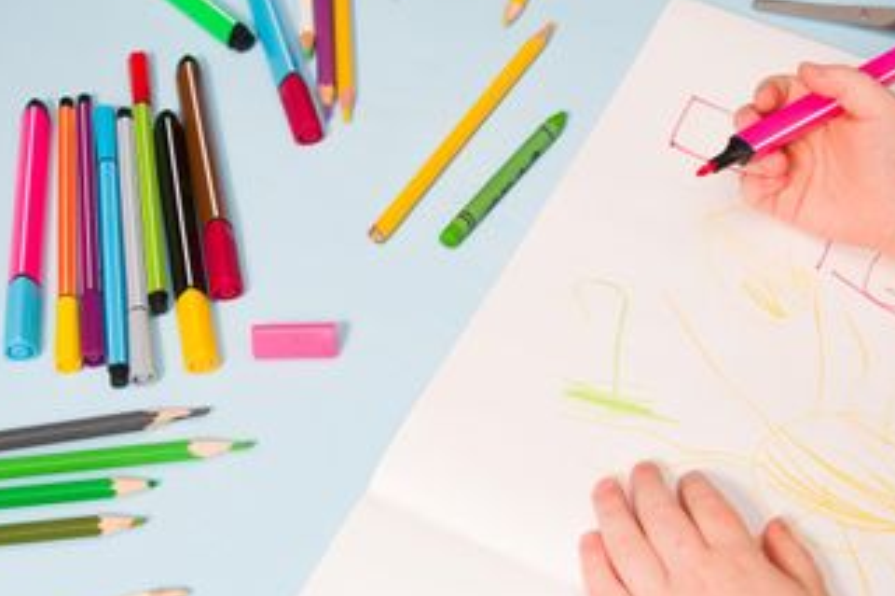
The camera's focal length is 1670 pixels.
[INFO] true distance the green colored pencil at pixel 4,468 to the green marker at pixel 146,183: 14 cm.
[INFO] the green colored pencil at pixel 4,468 distance from lens: 63 cm.
[INFO] depth at the green marker at pixel 146,183: 70 cm.
[INFO] Distance (pixel 395,169, the blue marker at pixel 113,247): 12 cm.
[INFO] the blue marker at pixel 113,247 depth (from camera): 68 cm.
[INFO] pixel 395,169 or pixel 395,541 in front: Pixel 395,541.
[INFO] pixel 636,395 range from camera: 64 cm.
